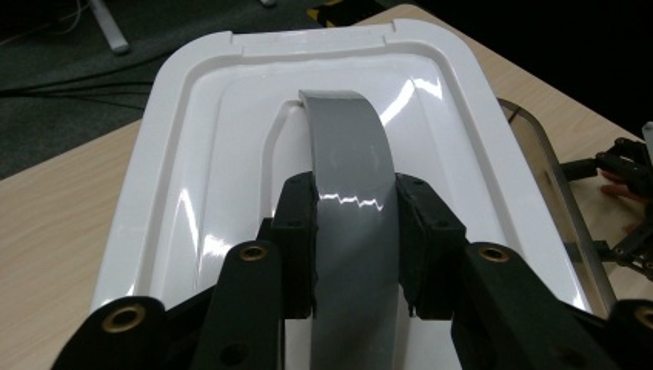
Not the pixel distance, the real one: how far is point (x=298, y=82) from the white glossy rectangular plastic lid at (x=200, y=178) (millimetres)?
Answer: Approximately 72 mm.
What distance is the white glossy rectangular plastic lid at (x=200, y=178) from the camera at (millimetres)?
Answer: Approximately 154 mm.
distance camera point (x=298, y=82)
Measure in millimetres.
Answer: Approximately 180 mm.
Which is at less depth: point (x=569, y=174) or point (x=307, y=293)?
Answer: Point (x=307, y=293).
